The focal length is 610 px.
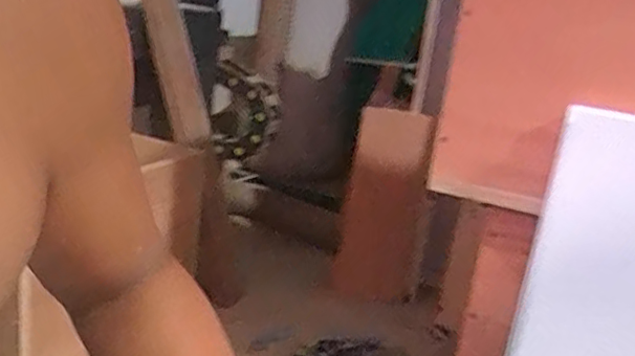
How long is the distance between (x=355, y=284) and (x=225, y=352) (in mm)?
1313

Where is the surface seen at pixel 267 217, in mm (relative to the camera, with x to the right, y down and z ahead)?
(-158, 124, 1938)

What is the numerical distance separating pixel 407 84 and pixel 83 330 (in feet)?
5.097

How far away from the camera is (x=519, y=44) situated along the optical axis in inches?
36.68

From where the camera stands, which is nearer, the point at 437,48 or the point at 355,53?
the point at 437,48

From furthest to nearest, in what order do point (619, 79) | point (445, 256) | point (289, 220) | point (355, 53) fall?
1. point (355, 53)
2. point (289, 220)
3. point (445, 256)
4. point (619, 79)

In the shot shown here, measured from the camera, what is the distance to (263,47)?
6.632ft

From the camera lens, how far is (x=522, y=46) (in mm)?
924

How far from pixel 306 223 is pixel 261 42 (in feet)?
2.087

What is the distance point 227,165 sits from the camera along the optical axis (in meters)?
2.143

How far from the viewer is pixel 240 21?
176.5 cm

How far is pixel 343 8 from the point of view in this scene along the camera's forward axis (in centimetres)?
215.2

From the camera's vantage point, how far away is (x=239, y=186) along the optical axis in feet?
6.802

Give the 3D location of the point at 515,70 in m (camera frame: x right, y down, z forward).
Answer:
(0.305, -0.166, 0.945)

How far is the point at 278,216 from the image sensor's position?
1927mm

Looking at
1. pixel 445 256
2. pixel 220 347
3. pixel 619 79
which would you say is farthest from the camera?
pixel 445 256

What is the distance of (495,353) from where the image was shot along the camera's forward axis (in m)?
0.817

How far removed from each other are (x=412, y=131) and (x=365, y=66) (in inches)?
21.66

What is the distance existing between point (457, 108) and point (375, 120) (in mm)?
544

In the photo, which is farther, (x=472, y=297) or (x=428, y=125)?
(x=428, y=125)

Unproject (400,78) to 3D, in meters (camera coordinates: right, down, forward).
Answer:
(0.257, -0.308, 1.886)

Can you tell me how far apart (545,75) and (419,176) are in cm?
71.7

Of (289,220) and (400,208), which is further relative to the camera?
(289,220)
